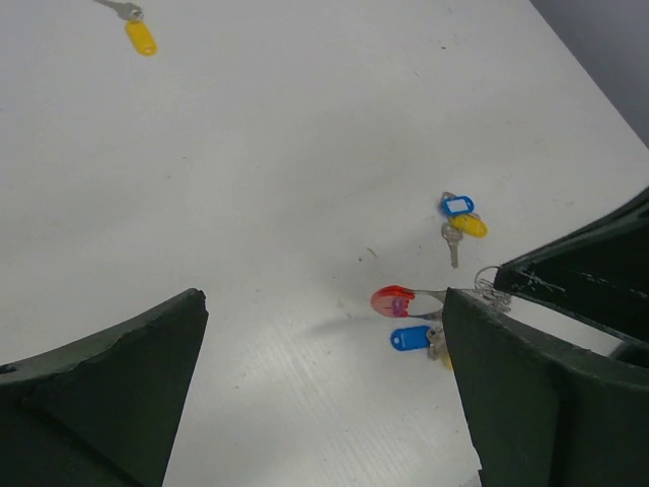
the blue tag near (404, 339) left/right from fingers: 8 cm right
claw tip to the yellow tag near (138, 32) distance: 44 cm
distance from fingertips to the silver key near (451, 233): 34 cm
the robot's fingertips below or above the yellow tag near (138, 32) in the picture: below
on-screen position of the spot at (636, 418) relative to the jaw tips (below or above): below
